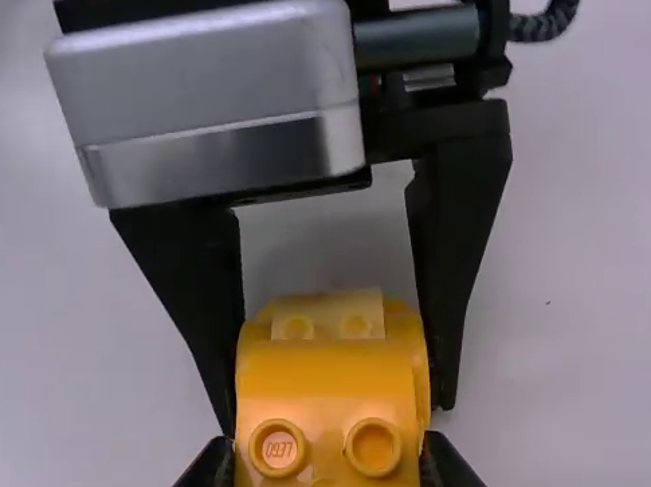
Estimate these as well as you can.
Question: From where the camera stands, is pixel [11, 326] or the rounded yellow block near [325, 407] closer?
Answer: The rounded yellow block near [325, 407].

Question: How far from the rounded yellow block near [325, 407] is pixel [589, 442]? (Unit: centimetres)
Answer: Roughly 10.9 centimetres.

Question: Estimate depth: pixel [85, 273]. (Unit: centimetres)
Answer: Roughly 22.1 centimetres.

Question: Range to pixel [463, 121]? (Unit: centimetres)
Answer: Roughly 11.9 centimetres.

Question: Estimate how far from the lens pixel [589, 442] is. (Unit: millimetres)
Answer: Roughly 156 millimetres.

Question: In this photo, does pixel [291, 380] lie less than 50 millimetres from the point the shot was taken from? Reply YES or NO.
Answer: NO.

